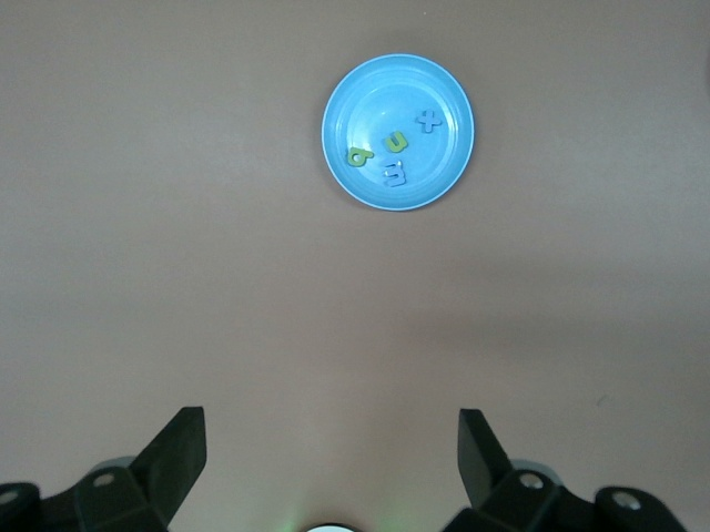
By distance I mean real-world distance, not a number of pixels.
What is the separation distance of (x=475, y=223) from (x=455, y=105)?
0.160 m

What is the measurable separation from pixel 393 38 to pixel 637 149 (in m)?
0.359

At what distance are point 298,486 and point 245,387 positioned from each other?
0.185 meters

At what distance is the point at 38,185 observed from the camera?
63.1 cm

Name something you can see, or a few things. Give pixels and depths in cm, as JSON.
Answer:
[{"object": "blue plate", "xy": [366, 105], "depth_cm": 58.0}]

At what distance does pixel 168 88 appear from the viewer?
0.597 meters

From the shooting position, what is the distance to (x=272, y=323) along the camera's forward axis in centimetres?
64.4

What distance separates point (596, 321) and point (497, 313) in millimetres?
142

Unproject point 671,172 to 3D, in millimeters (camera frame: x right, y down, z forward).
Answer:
(422, -133, 574)

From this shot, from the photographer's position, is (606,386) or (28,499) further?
(606,386)

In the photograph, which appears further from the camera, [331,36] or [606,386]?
[606,386]

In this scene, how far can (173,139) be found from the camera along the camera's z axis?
60.8 centimetres

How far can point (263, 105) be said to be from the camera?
0.594 m

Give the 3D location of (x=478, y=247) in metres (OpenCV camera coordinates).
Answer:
(0.170, -0.033, 0.607)

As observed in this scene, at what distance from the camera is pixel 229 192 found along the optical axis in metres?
0.616

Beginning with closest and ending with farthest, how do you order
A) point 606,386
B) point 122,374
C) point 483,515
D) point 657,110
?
1. point 483,515
2. point 657,110
3. point 606,386
4. point 122,374

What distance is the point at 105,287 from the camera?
0.651 meters

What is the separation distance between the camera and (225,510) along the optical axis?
0.702 meters
